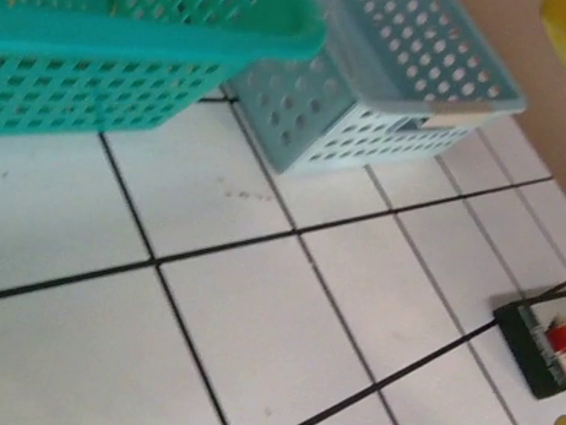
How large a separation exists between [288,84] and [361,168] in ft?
0.355

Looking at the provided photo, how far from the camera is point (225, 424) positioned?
25.2cm

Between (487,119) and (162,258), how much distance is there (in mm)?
258

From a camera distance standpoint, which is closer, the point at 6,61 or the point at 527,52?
the point at 6,61

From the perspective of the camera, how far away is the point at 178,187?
1.019 feet

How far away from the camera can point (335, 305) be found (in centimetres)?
33.1

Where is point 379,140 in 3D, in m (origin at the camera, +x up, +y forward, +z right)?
(0.047, 0.380, 0.063)

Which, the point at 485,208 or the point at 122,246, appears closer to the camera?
the point at 122,246

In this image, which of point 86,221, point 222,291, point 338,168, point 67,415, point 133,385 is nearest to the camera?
point 67,415

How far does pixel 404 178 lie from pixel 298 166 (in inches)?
4.87

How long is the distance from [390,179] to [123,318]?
24.9 cm

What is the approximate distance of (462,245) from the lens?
1.459 feet

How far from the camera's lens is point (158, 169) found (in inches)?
12.15

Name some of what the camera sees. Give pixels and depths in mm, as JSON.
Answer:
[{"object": "small black box", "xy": [563, 340], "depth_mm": 413}]

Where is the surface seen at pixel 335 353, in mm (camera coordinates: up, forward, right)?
(-77, 312, 28)

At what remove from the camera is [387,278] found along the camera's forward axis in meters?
0.371

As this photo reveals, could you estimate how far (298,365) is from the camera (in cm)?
29.4

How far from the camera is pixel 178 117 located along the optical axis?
1.112 ft
